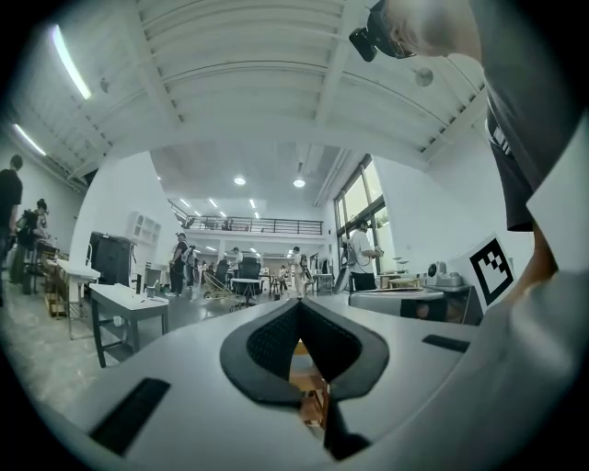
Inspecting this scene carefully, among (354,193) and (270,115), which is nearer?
(270,115)

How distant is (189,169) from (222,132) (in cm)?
641.1

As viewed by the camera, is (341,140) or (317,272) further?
(317,272)

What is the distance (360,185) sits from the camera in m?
4.505

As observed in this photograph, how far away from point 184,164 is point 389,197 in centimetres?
820.6

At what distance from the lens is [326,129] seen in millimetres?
1461

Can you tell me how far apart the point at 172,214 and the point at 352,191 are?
6.687m

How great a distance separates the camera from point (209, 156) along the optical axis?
5058 mm

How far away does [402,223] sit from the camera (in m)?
2.376

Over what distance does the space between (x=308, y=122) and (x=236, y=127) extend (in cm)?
88.1

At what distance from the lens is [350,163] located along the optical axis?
4.534 meters

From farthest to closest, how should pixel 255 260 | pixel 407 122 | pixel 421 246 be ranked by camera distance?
1. pixel 255 260
2. pixel 421 246
3. pixel 407 122

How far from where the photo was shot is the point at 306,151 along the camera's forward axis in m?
4.736

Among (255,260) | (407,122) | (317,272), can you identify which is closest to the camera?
(407,122)

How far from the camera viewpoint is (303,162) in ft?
15.975

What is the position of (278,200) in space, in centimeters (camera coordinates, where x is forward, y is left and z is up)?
(729.3, 95.3, 176.0)

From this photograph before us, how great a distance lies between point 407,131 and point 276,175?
5590 mm

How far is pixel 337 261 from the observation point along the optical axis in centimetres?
584.2

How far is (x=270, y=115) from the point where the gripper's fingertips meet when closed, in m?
1.955

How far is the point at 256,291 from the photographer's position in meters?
2.478

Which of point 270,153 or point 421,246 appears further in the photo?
point 270,153

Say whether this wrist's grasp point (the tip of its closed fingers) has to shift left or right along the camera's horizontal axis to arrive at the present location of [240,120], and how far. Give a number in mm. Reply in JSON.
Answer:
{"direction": "left", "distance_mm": 676}

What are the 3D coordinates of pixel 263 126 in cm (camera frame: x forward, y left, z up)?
(139.0, 38.5, 126.4)

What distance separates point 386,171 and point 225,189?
22.818 feet

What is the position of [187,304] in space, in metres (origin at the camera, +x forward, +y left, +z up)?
(2.298, 2.296, -1.507)

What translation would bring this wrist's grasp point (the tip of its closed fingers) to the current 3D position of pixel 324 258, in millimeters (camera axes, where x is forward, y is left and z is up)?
(6414, -1346, -1160)

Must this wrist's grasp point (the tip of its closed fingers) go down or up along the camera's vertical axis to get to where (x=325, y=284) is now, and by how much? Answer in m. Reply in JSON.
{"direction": "down", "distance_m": 1.964}
